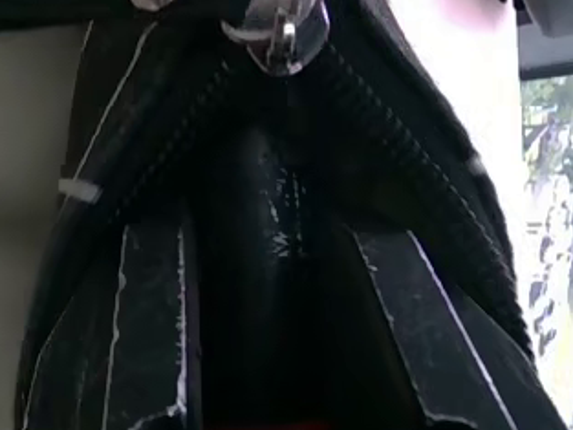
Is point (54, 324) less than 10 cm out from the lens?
Yes
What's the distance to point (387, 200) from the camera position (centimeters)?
8.7
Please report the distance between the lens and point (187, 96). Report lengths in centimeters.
8.0
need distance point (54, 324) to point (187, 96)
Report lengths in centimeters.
2.9
